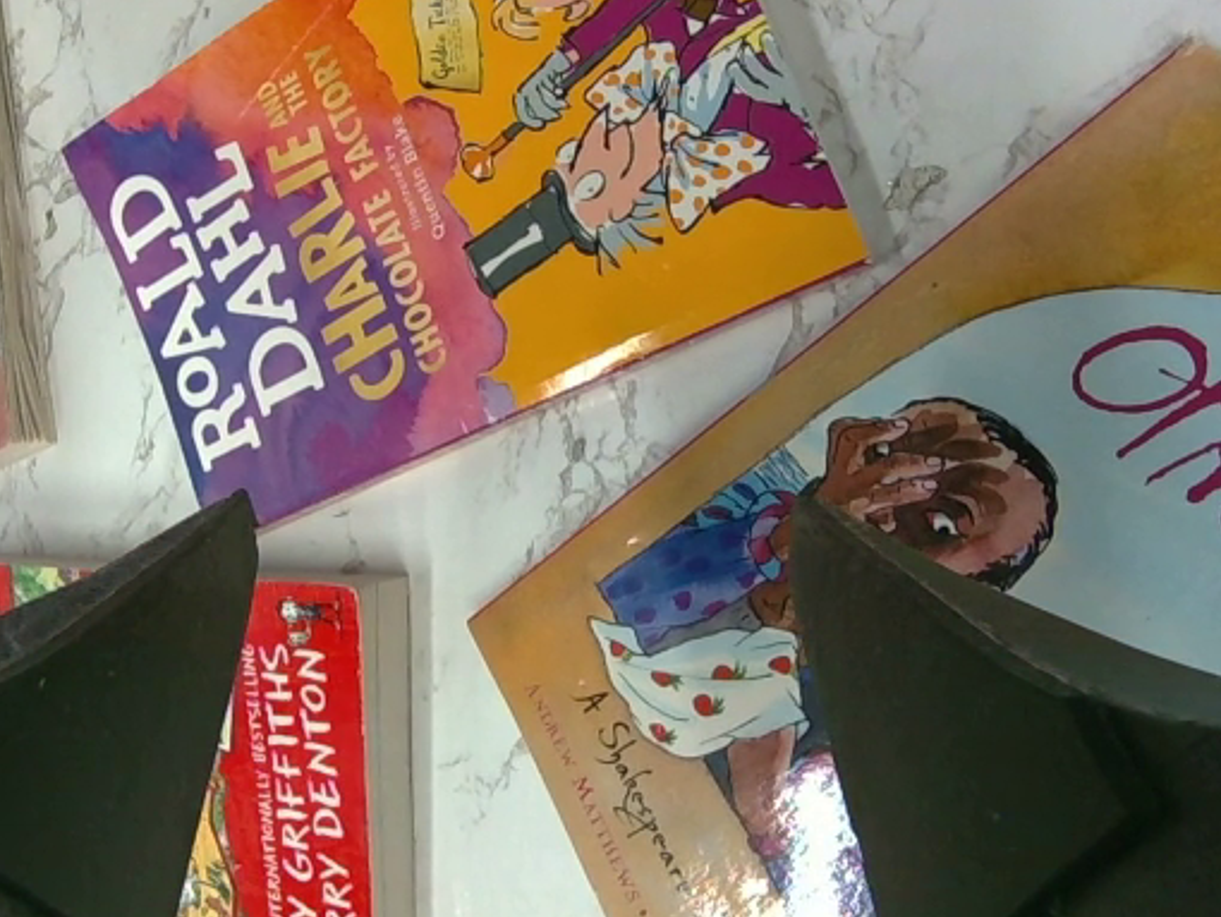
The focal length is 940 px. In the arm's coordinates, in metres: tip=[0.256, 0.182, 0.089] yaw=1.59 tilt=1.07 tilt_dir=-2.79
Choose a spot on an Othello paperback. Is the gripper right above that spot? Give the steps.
Othello paperback: at (1112, 439)
Spot straight below the gripper: (682, 515)
Error right in the image ≈ 0.084 m
Error up in the image ≈ 0.013 m
Image right, in the arm's axes = (cos(yaw), sin(yaw)) = (cos(1.59), sin(1.59)) = (-0.019, 1.000)
Image up, in the arm's axes = (-sin(yaw), cos(yaw)) = (-1.000, -0.019)
Move = error right * image right + error up * image up = 0.084 * (-0.019, 1.000) + 0.013 * (-1.000, -0.019) = (-0.015, 0.084) m
Goal = tip + move = (0.256, 0.182) + (-0.015, 0.084) = (0.241, 0.266) m
Distance to move = sqrt((-0.015)^2 + 0.084^2) = 0.085 m
Lined up (within 0.02 m)? 0.085 >= 0.02, so no
